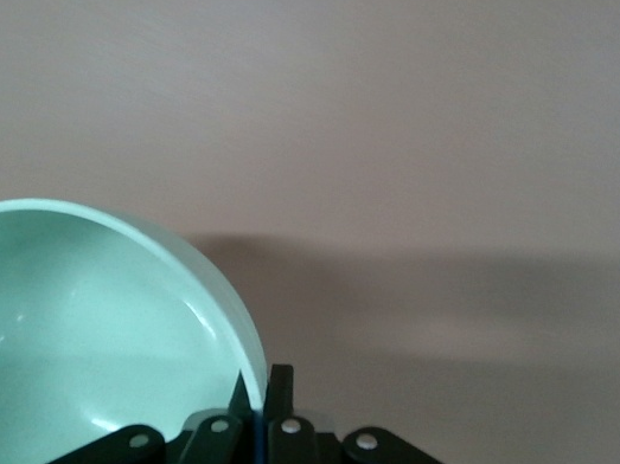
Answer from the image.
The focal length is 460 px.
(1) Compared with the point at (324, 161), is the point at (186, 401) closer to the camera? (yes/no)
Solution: yes
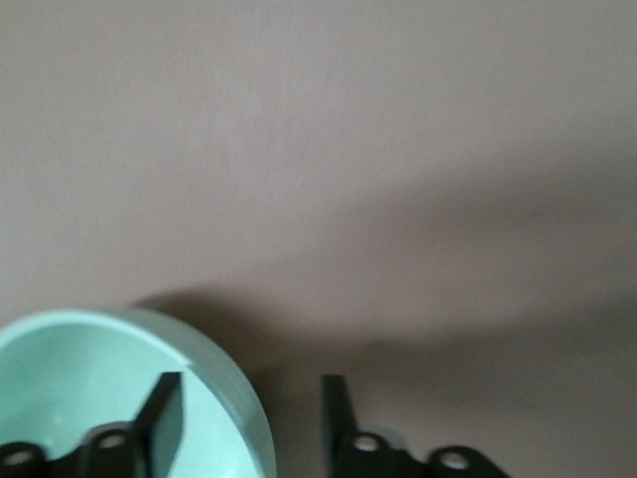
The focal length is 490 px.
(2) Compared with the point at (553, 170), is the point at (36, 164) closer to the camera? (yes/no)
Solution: no
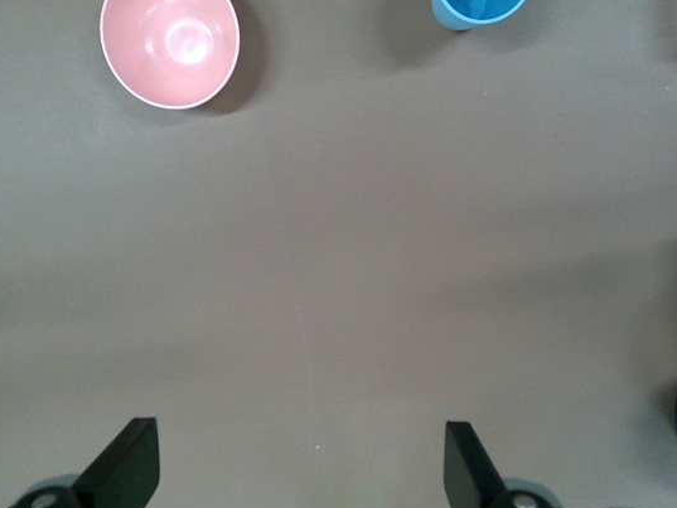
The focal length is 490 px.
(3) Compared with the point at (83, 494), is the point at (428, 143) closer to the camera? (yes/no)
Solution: no
